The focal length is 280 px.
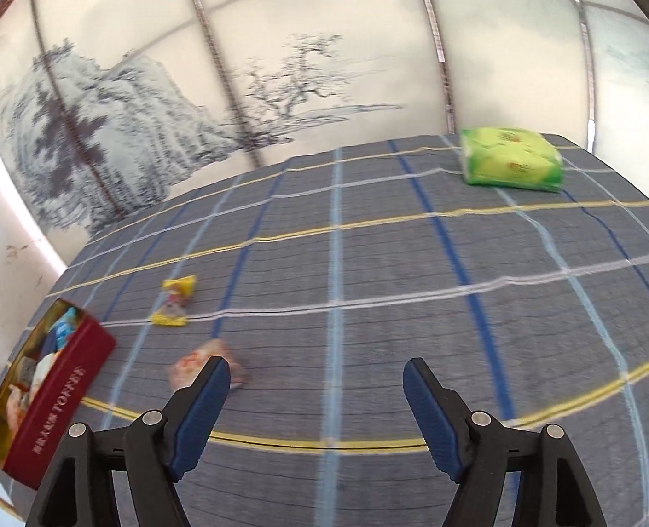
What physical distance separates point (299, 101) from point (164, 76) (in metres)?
0.354

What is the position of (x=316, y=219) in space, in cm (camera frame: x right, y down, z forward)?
(-0.9, -5.2, 32.6)

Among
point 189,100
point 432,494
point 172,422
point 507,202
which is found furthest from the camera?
point 189,100

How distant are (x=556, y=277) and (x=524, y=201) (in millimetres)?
128

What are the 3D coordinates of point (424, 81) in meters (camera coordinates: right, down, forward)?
(0.226, -0.415, 0.513)

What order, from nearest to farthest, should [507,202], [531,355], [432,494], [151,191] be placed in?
[432,494] → [531,355] → [507,202] → [151,191]

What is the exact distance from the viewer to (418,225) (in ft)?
0.890

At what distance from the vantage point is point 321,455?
0.130 m

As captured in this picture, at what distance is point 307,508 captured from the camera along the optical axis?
10.6 centimetres

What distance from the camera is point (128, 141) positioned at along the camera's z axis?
0.593 meters

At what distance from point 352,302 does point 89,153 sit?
35.06 inches

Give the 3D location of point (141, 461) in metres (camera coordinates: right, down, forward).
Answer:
(-0.045, 0.047, 0.045)

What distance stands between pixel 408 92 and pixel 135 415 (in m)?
0.720

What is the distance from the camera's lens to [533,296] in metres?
0.171

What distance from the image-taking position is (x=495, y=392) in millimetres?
130

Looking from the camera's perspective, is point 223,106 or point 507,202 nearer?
point 507,202

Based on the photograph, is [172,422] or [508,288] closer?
[172,422]

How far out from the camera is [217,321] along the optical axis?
235 millimetres

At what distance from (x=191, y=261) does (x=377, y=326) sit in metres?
0.253

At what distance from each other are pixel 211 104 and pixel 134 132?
24.1 cm

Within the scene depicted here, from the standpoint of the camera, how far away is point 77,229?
0.738m

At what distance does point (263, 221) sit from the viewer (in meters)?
0.354

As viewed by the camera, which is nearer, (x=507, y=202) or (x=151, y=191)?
(x=507, y=202)
